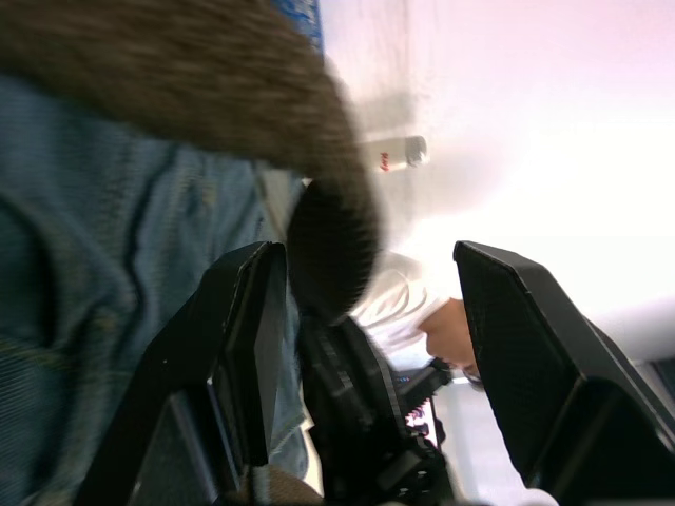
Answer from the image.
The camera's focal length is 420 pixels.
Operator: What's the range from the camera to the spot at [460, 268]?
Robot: 10.1 centimetres
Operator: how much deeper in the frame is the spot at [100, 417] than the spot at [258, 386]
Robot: 7.2 centimetres
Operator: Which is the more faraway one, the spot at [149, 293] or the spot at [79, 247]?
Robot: The spot at [149, 293]
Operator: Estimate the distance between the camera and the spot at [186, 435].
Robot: 5.7 centimetres
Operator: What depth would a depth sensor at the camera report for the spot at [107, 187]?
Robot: 17.2 centimetres
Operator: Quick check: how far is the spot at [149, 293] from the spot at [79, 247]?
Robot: 4.3 centimetres
